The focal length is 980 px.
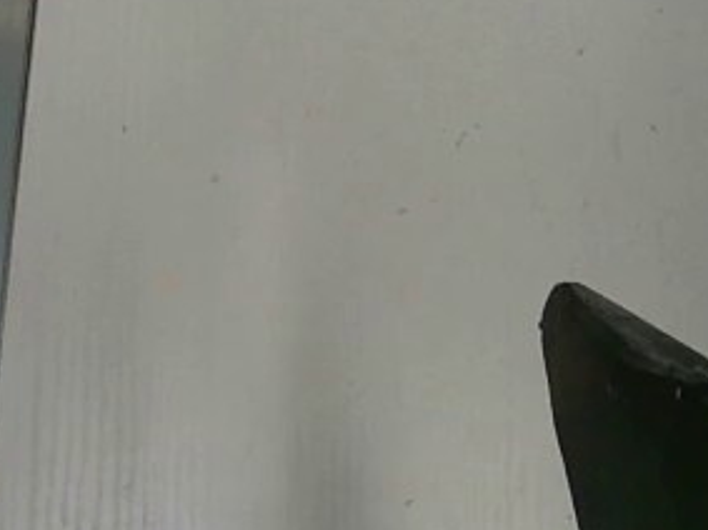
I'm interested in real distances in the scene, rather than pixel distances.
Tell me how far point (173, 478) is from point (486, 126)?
0.16 metres

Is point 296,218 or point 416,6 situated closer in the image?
point 296,218

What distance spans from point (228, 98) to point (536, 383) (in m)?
0.14

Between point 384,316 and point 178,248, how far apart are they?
73mm

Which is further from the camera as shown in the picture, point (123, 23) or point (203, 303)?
point (123, 23)

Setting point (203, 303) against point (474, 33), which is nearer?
point (203, 303)

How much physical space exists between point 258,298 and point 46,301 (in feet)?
0.24

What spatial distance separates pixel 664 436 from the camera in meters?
0.11

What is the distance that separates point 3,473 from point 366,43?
0.19 metres

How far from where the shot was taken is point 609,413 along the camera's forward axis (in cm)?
12.5

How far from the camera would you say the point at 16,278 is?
0.33m

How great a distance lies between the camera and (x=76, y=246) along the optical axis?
1.092 ft

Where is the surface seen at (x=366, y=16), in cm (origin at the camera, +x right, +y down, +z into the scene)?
(0.4, -9.2, 35.8)

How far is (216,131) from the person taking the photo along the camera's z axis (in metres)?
0.34

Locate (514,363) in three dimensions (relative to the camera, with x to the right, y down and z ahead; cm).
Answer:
(5.2, 3.2, 32.5)

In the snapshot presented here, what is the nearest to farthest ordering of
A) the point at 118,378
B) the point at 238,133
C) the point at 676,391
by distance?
the point at 676,391, the point at 118,378, the point at 238,133

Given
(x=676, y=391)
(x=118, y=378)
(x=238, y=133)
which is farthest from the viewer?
(x=238, y=133)

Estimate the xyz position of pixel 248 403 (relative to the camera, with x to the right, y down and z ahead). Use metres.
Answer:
(-0.034, 0.044, 0.320)

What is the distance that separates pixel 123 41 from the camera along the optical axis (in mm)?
354

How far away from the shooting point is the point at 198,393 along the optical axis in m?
0.32

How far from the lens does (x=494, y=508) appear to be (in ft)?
1.03

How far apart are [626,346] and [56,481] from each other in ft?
0.78

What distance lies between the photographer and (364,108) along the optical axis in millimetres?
348
